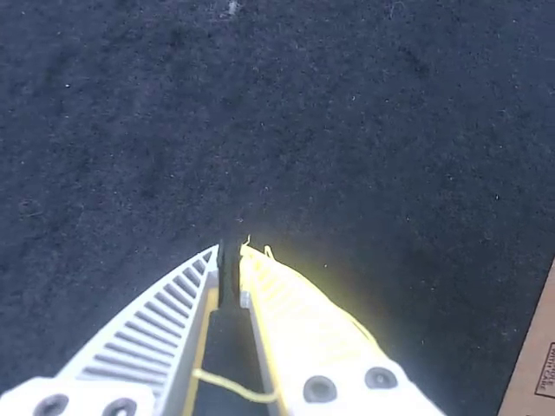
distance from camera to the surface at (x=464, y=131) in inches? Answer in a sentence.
The distance from the camera to the surface at (x=464, y=131) is 8.1 in.

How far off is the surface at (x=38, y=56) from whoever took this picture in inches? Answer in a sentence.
The surface at (x=38, y=56) has a depth from the camera of 6.9 in.

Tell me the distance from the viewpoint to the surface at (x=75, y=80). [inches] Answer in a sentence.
From where the picture was taken, the surface at (x=75, y=80) is about 6.9 in away.

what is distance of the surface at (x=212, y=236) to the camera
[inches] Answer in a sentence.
The distance between the lens and the surface at (x=212, y=236) is 6.5 in.

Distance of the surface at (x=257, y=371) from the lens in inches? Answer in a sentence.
The distance from the camera to the surface at (x=257, y=371) is 6.0 in.

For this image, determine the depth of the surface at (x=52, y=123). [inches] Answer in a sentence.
The estimated depth of the surface at (x=52, y=123) from the camera is 6.6 in.

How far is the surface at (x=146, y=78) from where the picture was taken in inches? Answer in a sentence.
The camera's distance to the surface at (x=146, y=78) comes out to 7.2 in.

